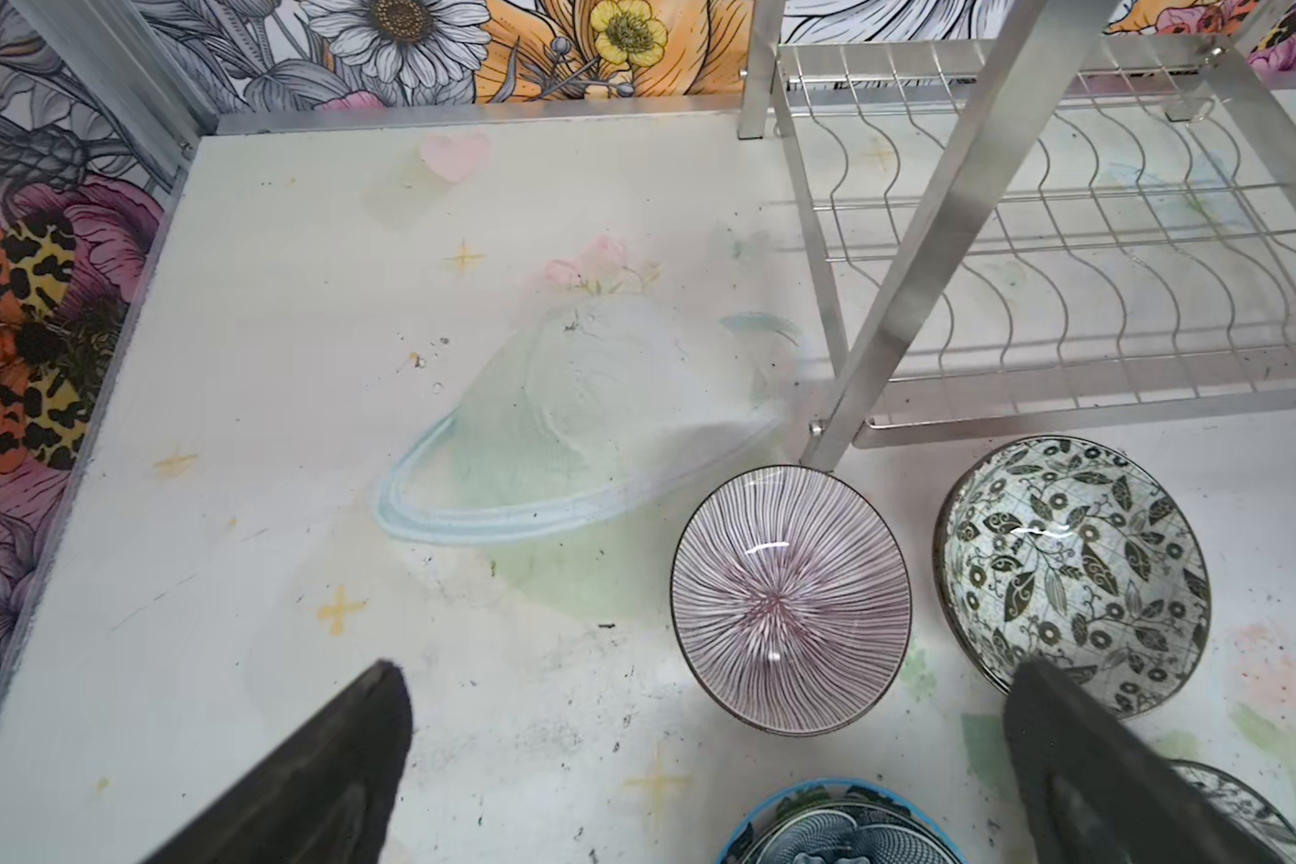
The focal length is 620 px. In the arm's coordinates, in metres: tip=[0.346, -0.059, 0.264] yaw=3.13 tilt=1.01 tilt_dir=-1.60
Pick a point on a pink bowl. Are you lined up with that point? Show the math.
Pink bowl: at (788, 600)
Spot straight below the gripper: (686, 735)
Error right in the image ≈ 0.053 m
Error up in the image ≈ 0.059 m
Image right, in the arm's axes = (cos(yaw), sin(yaw)) = (cos(3.13), sin(3.13)) = (-1.000, 0.012)
Image up, in the arm's axes = (-sin(yaw), cos(yaw)) = (-0.012, -1.000)
Move = error right × image right + error up × image up = 0.053 × (-1.000, 0.012) + 0.059 × (-0.012, -1.000) = (-0.054, -0.058) m
Target = tip + move = (0.346, -0.059) + (-0.054, -0.058) = (0.292, -0.117) m
Distance to move = √((-0.054)² + (-0.058)²) = 0.079 m
Lined up (within 0.02 m)? 0.079 ≥ 0.02, so no
